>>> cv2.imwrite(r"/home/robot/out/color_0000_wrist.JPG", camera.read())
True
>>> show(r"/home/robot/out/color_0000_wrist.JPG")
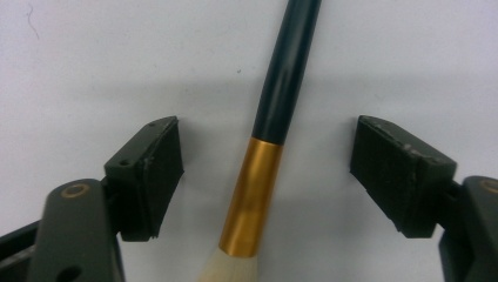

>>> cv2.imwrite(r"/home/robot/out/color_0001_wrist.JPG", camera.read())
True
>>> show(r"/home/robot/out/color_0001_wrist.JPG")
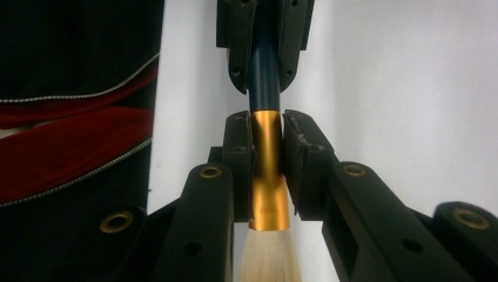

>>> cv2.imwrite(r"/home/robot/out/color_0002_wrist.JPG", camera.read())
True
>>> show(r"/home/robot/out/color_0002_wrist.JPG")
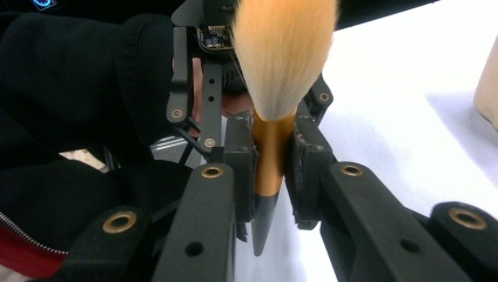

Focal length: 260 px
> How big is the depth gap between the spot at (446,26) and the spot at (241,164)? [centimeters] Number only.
27
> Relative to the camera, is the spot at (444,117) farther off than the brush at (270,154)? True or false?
true
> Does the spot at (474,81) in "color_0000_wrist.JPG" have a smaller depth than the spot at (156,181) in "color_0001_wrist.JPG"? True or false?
true
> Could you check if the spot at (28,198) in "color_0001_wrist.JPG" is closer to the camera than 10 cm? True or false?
false
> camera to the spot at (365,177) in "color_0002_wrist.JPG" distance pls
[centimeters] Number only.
7
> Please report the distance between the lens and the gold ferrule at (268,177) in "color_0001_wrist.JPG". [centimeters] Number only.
9
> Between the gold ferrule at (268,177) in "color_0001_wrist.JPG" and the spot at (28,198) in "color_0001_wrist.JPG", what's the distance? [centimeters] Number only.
17
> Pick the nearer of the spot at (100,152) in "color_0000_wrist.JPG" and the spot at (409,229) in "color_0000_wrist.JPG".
spot at (409,229) in "color_0000_wrist.JPG"
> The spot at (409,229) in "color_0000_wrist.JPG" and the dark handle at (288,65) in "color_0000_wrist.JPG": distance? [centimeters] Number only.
6
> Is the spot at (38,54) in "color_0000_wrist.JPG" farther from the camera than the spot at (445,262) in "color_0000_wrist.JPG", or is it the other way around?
spot at (38,54) in "color_0000_wrist.JPG"
